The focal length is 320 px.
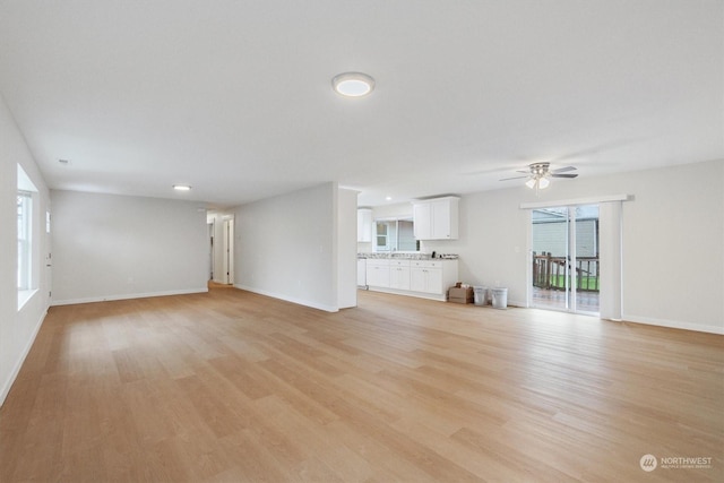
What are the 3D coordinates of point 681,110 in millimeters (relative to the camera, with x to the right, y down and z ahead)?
(2769, -1137, 2732)

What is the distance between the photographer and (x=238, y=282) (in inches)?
362

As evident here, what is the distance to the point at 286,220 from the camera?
7.09m

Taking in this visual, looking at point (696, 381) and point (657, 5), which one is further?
point (696, 381)

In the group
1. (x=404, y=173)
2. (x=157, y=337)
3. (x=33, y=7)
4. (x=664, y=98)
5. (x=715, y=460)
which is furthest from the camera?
(x=404, y=173)

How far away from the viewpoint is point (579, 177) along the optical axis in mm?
5488

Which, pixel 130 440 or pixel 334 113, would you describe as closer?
pixel 130 440

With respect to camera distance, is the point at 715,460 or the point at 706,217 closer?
the point at 715,460

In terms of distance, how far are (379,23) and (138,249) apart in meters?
8.02

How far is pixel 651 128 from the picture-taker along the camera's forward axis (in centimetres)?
316

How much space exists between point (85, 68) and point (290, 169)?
283 cm

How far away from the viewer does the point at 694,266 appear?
14.8 ft

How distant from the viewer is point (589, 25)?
5.51 feet

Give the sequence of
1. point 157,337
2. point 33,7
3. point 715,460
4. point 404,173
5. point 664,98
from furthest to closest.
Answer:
1. point 404,173
2. point 157,337
3. point 664,98
4. point 715,460
5. point 33,7

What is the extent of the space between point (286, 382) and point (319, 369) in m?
0.40

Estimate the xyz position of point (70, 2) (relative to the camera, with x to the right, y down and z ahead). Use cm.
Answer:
(-139, -114, 150)

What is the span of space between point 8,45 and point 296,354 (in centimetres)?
324

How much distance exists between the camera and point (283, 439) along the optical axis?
2.01 metres

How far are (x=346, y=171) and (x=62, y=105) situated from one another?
3244mm

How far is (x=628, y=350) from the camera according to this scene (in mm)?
3682

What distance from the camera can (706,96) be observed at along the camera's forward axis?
248cm

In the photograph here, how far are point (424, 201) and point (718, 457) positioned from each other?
618cm

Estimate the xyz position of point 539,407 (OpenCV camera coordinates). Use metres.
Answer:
(1.34, 1.26, 2.39)
